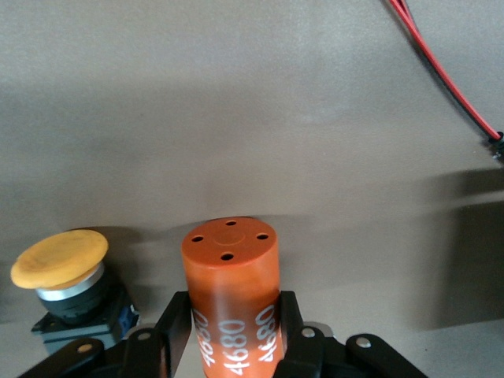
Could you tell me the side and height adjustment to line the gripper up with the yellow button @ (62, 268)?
7 cm to the left, 3 cm up.
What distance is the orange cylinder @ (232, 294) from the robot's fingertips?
Approximately 4 cm.
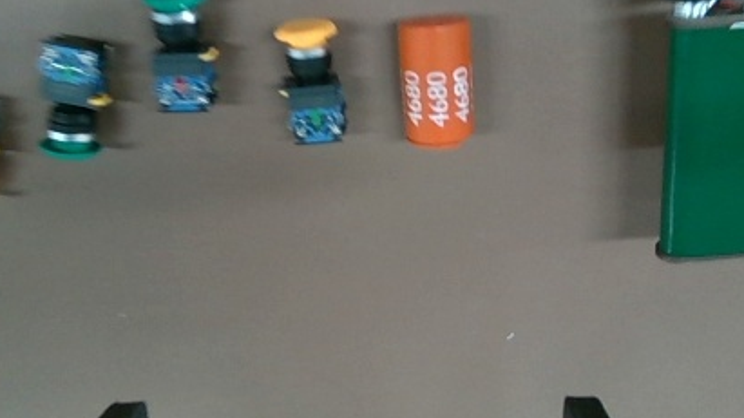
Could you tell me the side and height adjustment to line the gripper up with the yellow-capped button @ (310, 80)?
5 cm to the left, 8 cm up.
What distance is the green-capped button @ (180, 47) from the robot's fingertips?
Approximately 34 cm.
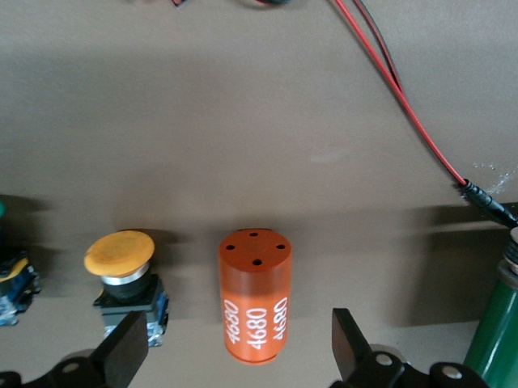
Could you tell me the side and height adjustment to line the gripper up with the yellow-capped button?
7 cm to the left, 2 cm up.
